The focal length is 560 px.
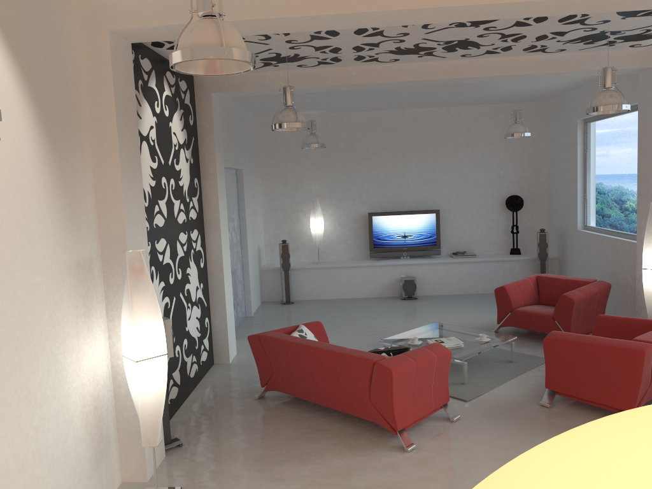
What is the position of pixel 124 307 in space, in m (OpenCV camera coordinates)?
(-1.37, 0.43, 3.84)

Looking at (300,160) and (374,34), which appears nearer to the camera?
(374,34)

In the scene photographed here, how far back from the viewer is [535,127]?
1068 cm

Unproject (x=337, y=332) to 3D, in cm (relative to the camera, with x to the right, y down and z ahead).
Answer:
(17, 128, 826)

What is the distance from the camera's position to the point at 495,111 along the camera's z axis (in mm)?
10690

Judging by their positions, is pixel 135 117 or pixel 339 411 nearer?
pixel 135 117

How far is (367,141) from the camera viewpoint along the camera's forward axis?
10876 millimetres

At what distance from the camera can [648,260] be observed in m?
6.23

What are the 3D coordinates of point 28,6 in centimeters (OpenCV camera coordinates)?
(-173, -139, 330)

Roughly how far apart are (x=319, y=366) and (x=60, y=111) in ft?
9.46

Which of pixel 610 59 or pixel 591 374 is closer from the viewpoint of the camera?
pixel 591 374

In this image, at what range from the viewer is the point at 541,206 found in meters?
10.8

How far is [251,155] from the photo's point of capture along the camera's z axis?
10.2 metres

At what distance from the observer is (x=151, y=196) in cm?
515

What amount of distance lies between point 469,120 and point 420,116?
929 mm

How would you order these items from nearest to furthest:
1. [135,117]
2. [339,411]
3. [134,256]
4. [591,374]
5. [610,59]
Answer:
[134,256] < [135,117] < [591,374] < [339,411] < [610,59]

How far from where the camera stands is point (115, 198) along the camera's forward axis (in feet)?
13.2

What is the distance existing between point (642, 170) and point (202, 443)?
230 inches

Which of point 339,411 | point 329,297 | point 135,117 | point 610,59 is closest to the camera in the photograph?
point 135,117

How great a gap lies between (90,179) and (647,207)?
6111 mm

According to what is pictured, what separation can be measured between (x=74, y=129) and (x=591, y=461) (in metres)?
3.71

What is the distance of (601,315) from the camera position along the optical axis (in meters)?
5.83

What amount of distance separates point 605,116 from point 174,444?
746 cm
